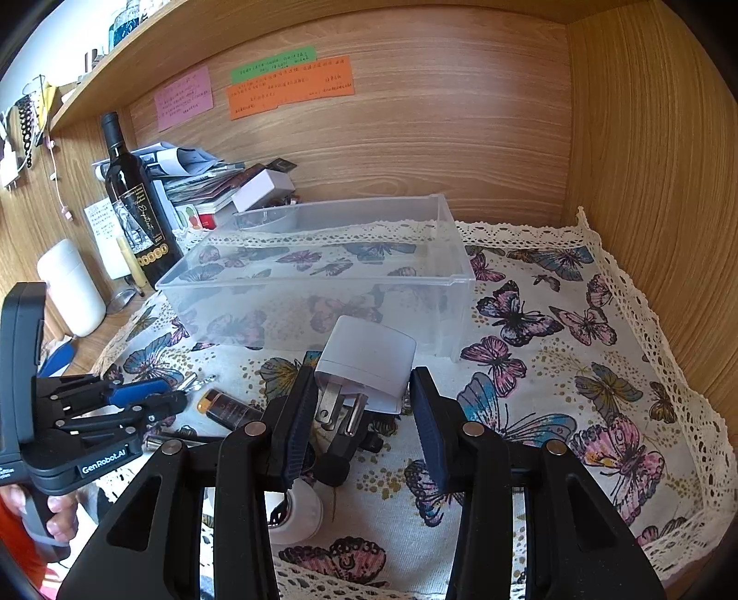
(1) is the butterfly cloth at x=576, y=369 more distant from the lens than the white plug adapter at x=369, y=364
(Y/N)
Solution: Y.
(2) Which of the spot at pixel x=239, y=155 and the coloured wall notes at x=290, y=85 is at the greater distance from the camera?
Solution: Farther: the spot at pixel x=239, y=155
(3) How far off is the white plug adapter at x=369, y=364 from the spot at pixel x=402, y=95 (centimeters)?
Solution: The distance is about 37.2 cm.
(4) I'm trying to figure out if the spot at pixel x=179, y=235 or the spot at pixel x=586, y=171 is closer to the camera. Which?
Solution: The spot at pixel x=586, y=171, I think.
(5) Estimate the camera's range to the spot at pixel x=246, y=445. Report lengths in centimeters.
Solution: The camera is 6.8 cm from the spot at pixel x=246, y=445.
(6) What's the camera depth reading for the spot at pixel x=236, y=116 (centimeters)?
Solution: The camera is 35.3 cm from the spot at pixel x=236, y=116.
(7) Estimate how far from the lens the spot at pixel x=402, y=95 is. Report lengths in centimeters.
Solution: The spot at pixel x=402, y=95 sits about 30.8 cm away.
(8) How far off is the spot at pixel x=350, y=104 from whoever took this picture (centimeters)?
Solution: Looks like 32.8 cm.
